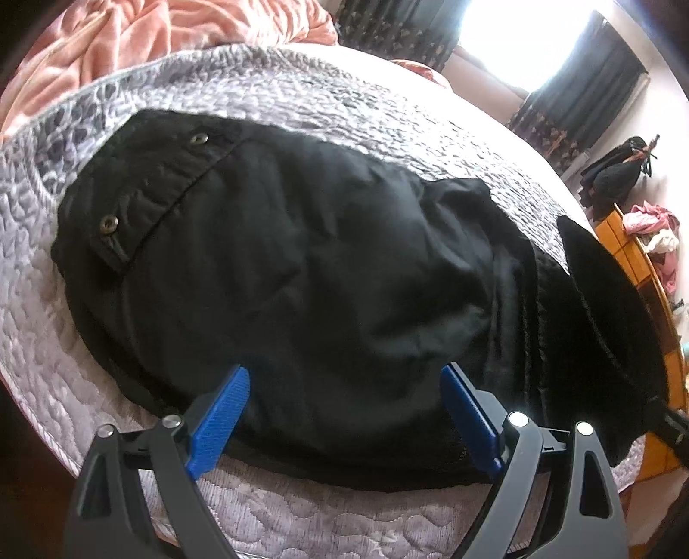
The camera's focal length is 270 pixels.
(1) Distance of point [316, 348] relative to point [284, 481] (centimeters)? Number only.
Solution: 7.5
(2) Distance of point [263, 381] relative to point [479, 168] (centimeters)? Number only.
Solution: 44.4
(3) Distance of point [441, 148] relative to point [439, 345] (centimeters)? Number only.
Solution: 34.5
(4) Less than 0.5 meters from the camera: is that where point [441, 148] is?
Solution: yep
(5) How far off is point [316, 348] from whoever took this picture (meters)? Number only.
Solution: 0.119
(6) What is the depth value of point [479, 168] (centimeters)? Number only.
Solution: 36.6
